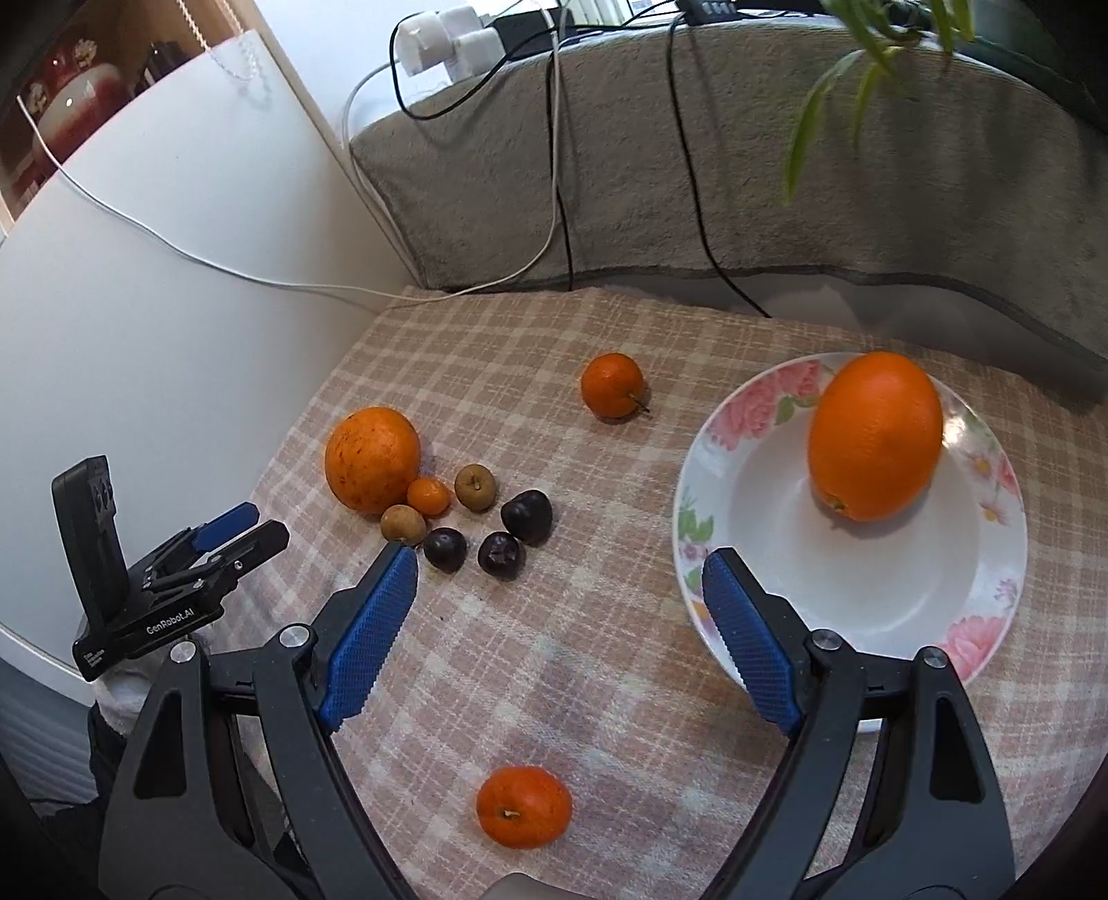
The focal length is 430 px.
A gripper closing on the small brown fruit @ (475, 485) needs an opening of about 27 millimeters.
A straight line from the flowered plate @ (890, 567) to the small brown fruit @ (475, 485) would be 225 millimeters long.
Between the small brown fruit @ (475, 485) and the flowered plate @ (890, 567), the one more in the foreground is the flowered plate.
